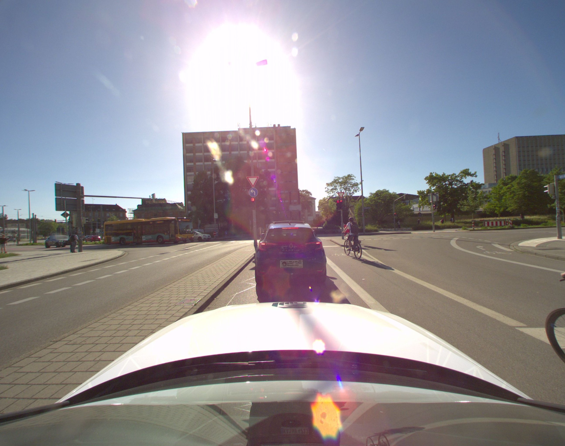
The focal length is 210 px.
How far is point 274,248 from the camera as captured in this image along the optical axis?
501cm

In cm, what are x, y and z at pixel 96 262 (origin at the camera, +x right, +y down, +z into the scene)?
(-956, 202, 1064)

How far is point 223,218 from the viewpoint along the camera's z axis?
51561 mm

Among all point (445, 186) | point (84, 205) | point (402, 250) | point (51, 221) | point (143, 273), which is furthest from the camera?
point (51, 221)

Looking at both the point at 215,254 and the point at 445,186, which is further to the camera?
the point at 445,186

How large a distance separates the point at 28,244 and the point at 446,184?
309 feet

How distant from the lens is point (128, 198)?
23656mm

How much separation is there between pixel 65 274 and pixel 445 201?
54.7 m

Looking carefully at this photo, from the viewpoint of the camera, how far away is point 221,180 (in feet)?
172

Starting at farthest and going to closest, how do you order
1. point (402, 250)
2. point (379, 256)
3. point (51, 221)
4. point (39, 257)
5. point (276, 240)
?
point (51, 221) > point (39, 257) > point (402, 250) > point (379, 256) > point (276, 240)

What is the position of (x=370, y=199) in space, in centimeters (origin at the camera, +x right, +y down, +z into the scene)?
(1725, -450, 4358)

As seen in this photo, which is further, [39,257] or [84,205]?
[84,205]

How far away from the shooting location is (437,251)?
10.1m

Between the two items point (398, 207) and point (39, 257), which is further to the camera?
point (398, 207)

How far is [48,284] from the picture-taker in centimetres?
650

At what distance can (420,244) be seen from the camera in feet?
41.5

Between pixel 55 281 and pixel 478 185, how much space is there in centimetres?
5755

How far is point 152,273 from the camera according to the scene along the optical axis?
7.17 meters

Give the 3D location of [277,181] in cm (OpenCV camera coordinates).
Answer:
(-349, -1516, 7996)

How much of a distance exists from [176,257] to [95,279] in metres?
4.46

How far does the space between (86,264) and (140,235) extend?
16888 millimetres

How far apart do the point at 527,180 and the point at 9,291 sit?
73.5 m

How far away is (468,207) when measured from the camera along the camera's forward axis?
116 ft
